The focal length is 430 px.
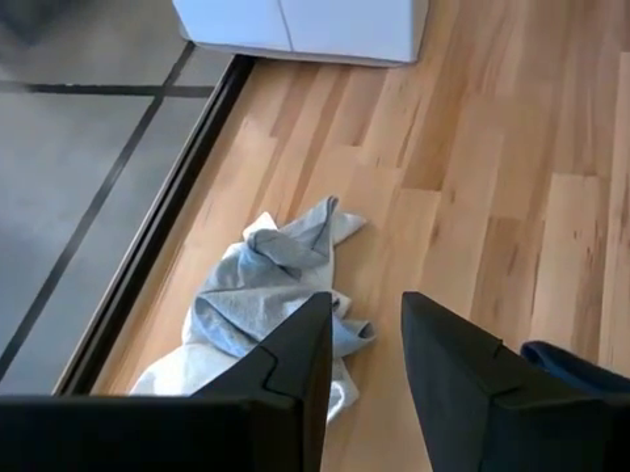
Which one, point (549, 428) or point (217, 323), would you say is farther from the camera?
point (217, 323)

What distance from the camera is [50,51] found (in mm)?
2805

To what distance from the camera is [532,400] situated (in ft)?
0.182

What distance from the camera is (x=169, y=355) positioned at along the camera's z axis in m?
0.374

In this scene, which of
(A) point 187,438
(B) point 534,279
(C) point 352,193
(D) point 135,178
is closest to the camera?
(A) point 187,438

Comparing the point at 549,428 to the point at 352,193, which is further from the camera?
the point at 352,193

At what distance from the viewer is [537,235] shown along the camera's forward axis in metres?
0.335

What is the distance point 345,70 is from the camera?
50.1cm

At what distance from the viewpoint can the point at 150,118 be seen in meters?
2.117

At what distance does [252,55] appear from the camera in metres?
0.530

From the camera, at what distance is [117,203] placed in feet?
6.212

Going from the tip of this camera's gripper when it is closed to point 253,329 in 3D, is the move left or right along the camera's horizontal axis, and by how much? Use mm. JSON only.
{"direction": "left", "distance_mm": 63}

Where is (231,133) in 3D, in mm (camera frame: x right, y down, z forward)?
(-99, -123, 514)

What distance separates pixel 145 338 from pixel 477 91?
0.410 meters

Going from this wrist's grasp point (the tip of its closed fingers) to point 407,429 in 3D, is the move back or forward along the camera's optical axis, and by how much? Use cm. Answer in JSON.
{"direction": "forward", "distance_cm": 19.3}

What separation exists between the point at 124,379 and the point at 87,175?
76.35 inches

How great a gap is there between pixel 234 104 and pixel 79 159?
6.390 feet

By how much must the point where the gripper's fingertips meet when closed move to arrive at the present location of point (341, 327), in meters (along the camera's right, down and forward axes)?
(0.007, 0.051, 0.223)

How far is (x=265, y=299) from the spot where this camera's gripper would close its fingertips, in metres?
0.247

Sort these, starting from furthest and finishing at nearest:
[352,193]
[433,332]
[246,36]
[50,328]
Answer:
1. [50,328]
2. [246,36]
3. [352,193]
4. [433,332]

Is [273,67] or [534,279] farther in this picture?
[273,67]

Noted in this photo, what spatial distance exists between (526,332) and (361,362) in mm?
126

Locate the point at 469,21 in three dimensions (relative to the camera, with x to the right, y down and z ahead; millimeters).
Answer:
(175, -244, 474)

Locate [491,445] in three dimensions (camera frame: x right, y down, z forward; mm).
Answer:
(25, 30, 59)

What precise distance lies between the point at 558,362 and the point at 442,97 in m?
0.279

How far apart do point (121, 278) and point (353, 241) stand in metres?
0.242

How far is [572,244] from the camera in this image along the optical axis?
1.059 ft
